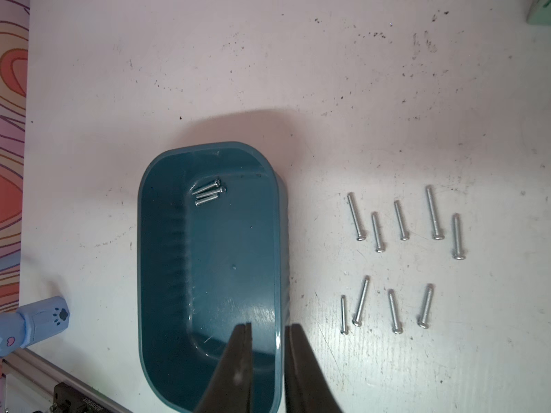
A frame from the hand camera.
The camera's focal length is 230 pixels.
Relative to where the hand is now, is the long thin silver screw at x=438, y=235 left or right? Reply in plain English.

The long thin silver screw at x=438, y=235 is positioned to the gripper's right.

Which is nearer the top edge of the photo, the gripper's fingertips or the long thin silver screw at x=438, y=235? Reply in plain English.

The long thin silver screw at x=438, y=235 is nearer the top of the photo than the gripper's fingertips.

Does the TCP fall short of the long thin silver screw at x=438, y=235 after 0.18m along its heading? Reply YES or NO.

NO

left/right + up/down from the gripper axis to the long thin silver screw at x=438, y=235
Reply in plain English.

The alignment correction needed for the long thin silver screw at x=438, y=235 in the gripper's frame is 0.142m to the right and 0.024m down.

